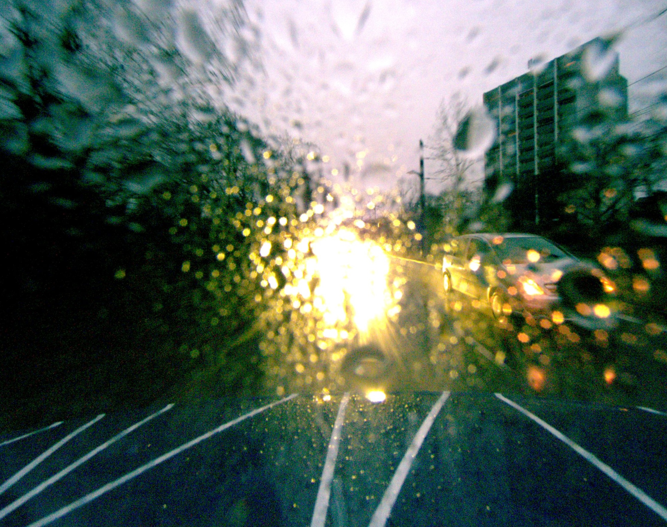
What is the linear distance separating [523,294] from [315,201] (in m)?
31.2

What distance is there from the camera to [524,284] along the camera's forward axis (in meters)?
5.21

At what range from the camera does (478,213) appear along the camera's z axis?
2292 inches

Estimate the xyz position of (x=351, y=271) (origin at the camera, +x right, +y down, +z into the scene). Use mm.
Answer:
(938, 340, 14539)

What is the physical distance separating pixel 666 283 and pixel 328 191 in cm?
3012

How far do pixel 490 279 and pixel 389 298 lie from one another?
3354 millimetres

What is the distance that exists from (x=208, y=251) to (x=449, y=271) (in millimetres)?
10532

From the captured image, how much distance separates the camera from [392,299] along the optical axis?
8405mm

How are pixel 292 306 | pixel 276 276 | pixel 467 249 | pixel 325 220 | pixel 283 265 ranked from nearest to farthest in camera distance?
1. pixel 467 249
2. pixel 292 306
3. pixel 276 276
4. pixel 283 265
5. pixel 325 220

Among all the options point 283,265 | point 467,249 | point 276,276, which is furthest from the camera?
point 283,265

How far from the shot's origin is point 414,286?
10.3 meters

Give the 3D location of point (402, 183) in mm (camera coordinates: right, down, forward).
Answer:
(6132, -7047, 25246)

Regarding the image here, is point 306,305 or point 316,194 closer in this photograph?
point 306,305

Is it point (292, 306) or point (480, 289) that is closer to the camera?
point (480, 289)

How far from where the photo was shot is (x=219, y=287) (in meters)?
9.15

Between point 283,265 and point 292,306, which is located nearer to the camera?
point 292,306

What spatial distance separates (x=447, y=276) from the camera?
730 centimetres

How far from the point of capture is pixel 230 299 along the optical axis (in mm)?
7950

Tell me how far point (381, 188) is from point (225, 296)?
96.3 ft

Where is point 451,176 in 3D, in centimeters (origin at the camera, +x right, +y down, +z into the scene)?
(631, -469, 1519)

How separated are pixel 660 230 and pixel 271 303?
1314 inches

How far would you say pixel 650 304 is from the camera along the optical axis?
5871 millimetres

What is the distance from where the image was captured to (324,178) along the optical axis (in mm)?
36160
